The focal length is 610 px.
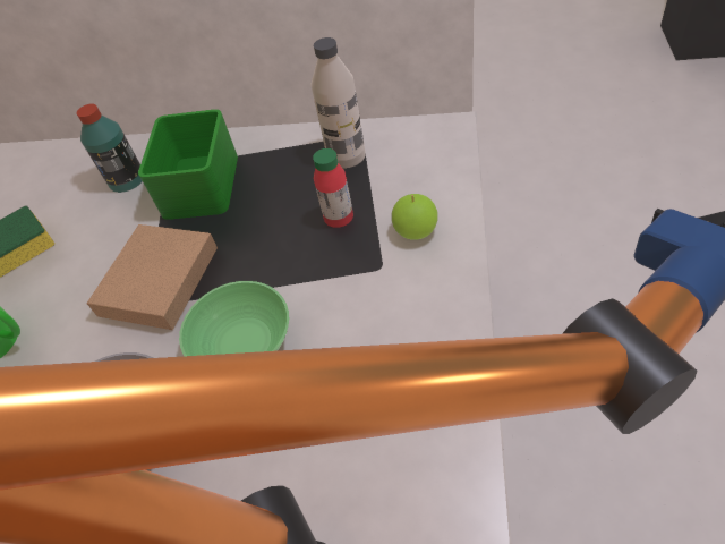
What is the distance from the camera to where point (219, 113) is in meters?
0.900

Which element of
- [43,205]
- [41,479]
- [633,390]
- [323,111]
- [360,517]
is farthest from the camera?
[43,205]

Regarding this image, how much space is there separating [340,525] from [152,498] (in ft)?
1.081

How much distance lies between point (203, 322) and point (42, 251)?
0.319m

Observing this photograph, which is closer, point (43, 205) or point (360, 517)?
point (360, 517)

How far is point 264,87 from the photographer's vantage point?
130.7cm

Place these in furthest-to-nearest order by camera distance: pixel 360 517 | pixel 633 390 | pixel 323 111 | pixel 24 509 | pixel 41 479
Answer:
pixel 323 111, pixel 360 517, pixel 633 390, pixel 24 509, pixel 41 479

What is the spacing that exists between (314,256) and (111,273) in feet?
0.872

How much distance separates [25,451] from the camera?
0.675ft

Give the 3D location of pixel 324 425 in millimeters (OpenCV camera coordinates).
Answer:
(-16, 66, 261)

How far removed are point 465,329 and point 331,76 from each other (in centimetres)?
37.4

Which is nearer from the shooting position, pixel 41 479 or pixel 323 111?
pixel 41 479

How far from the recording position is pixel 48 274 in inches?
33.80

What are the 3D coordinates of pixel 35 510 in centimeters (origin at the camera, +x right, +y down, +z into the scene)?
(-13.0, 9.5, 24.2)

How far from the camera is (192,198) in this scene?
86.3 centimetres

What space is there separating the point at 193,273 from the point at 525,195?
1272 mm

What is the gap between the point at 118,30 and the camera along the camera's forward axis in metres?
1.223

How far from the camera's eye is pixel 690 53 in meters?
2.107

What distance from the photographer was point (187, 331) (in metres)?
0.723

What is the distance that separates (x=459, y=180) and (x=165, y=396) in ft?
2.286

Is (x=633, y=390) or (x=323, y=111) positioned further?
(x=323, y=111)

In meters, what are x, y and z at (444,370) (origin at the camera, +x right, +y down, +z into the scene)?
(0.039, 0.047, 0.292)

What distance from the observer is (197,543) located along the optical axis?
332mm
